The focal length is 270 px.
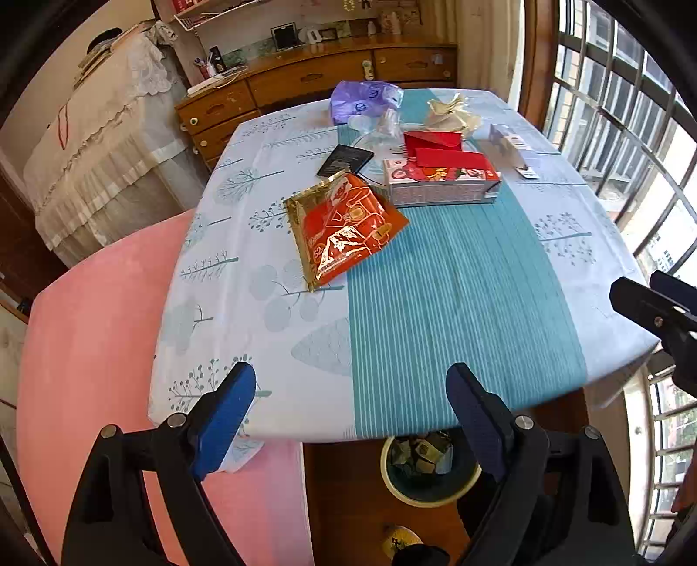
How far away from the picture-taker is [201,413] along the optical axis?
0.073m

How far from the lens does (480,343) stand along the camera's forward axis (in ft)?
0.699

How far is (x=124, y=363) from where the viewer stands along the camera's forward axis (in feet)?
1.348

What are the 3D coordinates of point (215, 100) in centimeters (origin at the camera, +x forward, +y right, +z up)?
(76.9, -53.0, 78.2)

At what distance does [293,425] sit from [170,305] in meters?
0.223

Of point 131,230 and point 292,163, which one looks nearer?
point 292,163

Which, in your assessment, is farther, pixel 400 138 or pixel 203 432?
pixel 400 138

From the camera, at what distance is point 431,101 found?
0.320 metres

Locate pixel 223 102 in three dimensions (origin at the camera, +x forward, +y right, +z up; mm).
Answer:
(789, -498, 775)

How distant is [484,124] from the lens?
0.380 meters

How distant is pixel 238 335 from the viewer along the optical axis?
10.05 inches

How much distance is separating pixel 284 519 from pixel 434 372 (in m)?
0.387

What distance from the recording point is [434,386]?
204 mm

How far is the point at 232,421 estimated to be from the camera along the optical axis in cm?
8.6

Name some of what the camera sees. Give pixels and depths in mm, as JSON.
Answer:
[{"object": "red-and-gold snack wrapper", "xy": [344, 226], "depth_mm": 261}, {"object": "purple plastic bag", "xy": [362, 100], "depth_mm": 424}, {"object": "tissue box", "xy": [440, 185], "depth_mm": 267}]

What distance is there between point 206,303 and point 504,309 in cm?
31.7

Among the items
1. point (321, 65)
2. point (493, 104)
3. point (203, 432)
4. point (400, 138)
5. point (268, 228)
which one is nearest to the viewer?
point (203, 432)

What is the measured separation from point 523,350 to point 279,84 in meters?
1.117
